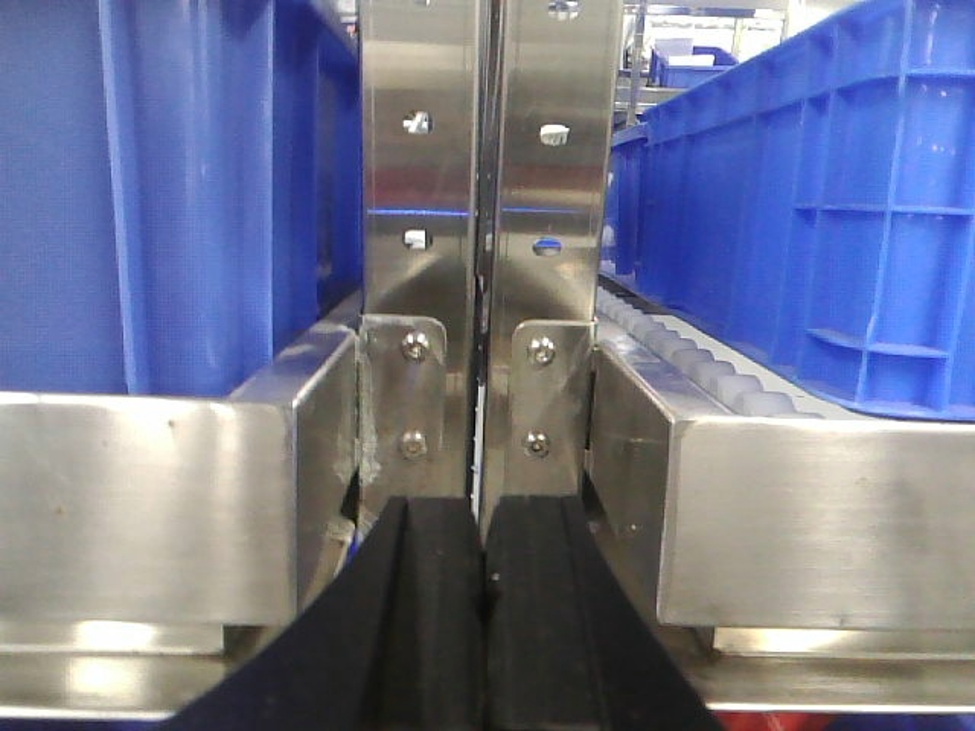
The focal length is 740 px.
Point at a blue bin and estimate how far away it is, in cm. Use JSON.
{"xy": [808, 229], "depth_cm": 34.6}
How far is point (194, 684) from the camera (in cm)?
22.2
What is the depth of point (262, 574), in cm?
21.4
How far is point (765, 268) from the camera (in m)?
0.390
